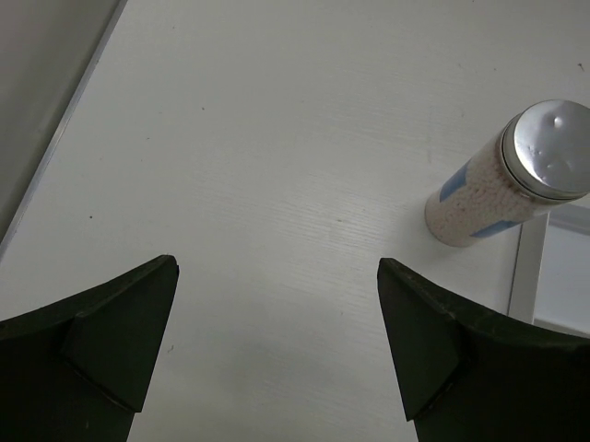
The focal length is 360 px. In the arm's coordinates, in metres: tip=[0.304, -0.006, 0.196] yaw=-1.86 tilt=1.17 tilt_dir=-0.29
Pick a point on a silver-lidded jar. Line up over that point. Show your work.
Silver-lidded jar: at (531, 169)
Spot straight below the gripper: (283, 300)
Offset right in the image ≈ 0.139 m
Offset up in the image ≈ 0.059 m
Image right, in the arm's axes = (cos(yaw), sin(yaw)) = (cos(-1.86), sin(-1.86)) = (-0.285, -0.958)
Image up, in the arm's axes = (-sin(yaw), cos(yaw)) = (0.958, -0.285)
Move = offset right · image right + offset up · image up = 0.139 · (-0.285, -0.958) + 0.059 · (0.958, -0.285) = (0.017, -0.150) m
Target = tip + move = (0.304, -0.006) + (0.017, -0.150) = (0.321, -0.156) m
Distance to move = √(0.017² + (-0.150)²) = 0.151 m
Lined up before the move (within 0.02 m)? 0.151 ≥ 0.02, so no
